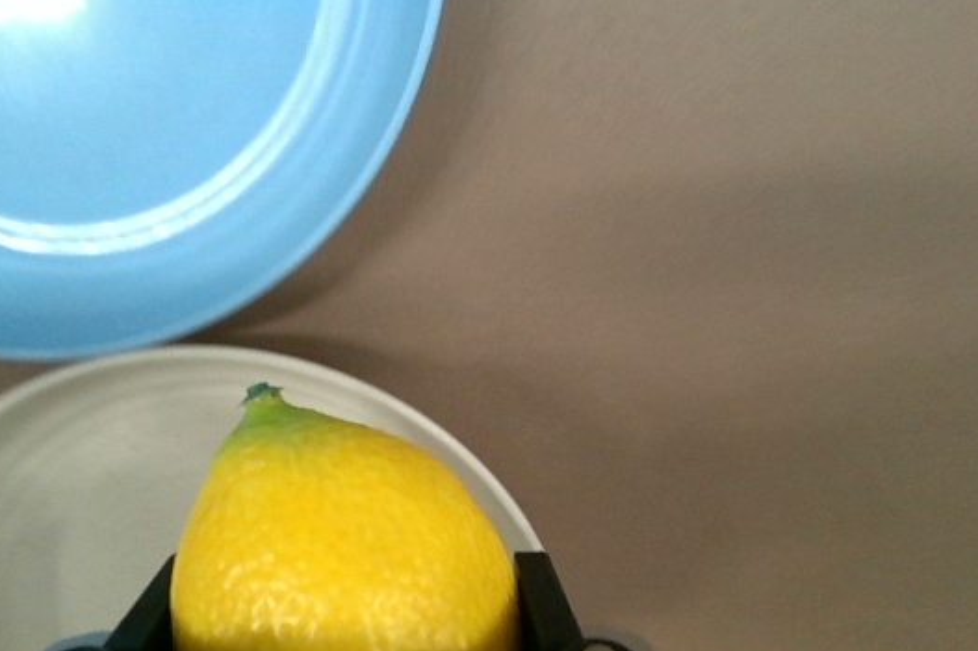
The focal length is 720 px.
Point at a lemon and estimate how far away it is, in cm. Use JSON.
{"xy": [347, 598], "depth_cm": 11.6}
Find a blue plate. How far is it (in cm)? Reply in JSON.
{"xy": [132, 130], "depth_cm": 17.4}
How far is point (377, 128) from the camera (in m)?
0.157
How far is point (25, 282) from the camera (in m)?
0.173
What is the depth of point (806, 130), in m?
0.170
